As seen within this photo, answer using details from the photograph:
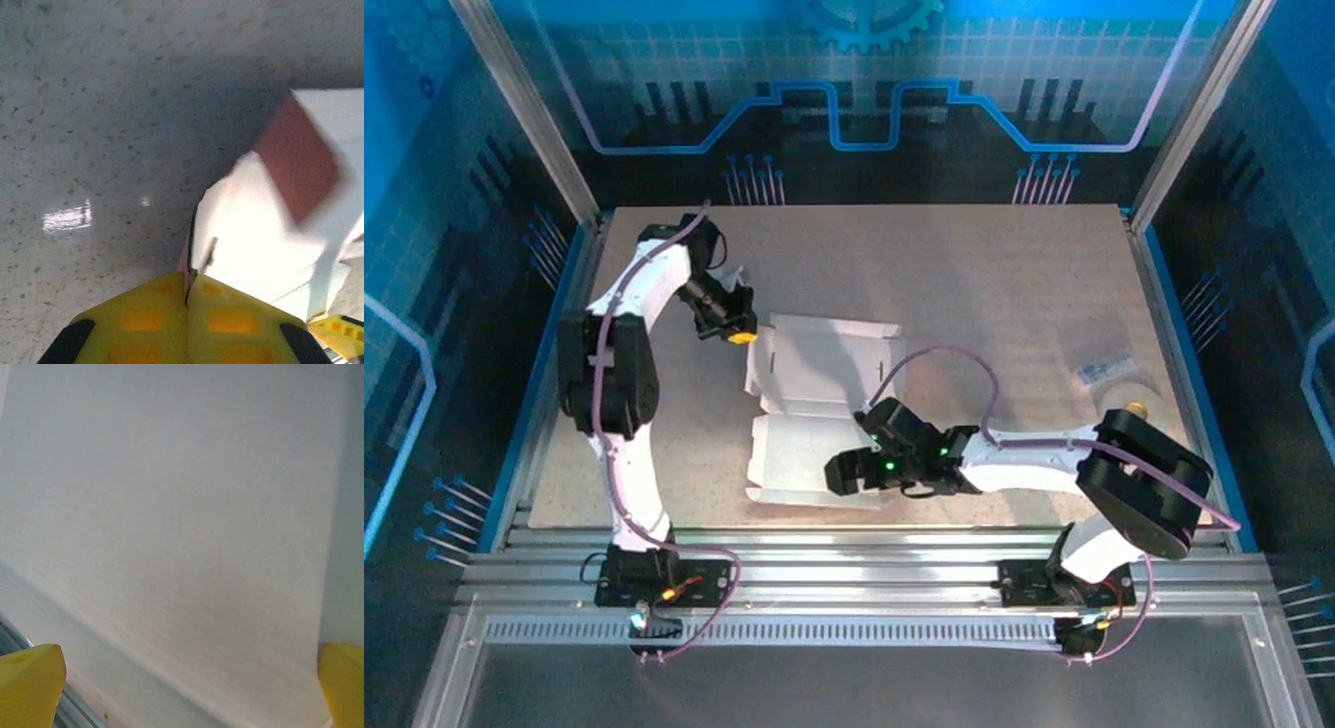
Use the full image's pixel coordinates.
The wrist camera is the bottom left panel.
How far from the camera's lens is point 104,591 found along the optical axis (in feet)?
0.488

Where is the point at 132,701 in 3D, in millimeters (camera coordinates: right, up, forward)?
(-24, -74, 140)

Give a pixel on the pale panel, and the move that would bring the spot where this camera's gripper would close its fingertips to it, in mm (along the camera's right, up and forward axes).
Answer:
(171,515), offset (-7, 48, 35)

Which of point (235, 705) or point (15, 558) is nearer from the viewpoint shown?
point (235, 705)

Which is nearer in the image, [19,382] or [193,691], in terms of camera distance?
[193,691]

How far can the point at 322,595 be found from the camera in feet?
0.316

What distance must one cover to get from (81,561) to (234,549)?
0.086 meters

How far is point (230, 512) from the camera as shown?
0.113 meters

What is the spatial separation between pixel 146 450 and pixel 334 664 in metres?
0.110

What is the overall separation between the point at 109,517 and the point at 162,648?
0.067m

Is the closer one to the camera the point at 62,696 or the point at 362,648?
the point at 362,648

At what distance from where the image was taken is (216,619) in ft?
0.382

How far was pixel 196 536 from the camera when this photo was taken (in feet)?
0.397

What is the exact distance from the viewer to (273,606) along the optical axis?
10.5cm

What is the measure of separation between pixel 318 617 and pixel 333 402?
0.230 ft

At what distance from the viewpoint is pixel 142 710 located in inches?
5.39

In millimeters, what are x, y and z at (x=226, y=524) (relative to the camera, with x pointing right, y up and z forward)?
(17, 8, 114)

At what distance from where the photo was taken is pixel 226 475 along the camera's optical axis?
11.4 centimetres
